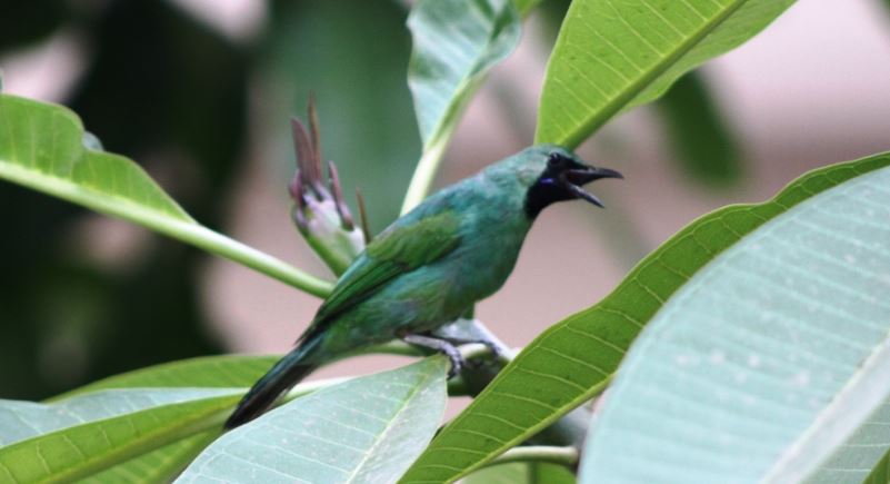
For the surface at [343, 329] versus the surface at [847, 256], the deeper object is the surface at [343, 329].
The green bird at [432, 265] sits 0.753m from the camera.
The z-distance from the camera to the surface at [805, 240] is 0.458m.
